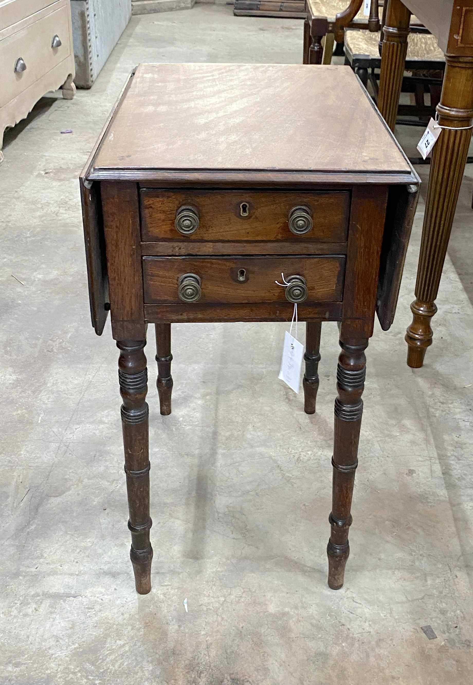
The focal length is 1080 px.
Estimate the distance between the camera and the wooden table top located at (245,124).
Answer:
1.70 m
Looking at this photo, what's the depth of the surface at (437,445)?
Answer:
2.22 m
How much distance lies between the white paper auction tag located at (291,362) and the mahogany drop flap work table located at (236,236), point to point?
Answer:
0.26 m
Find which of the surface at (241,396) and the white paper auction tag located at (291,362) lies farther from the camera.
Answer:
the surface at (241,396)
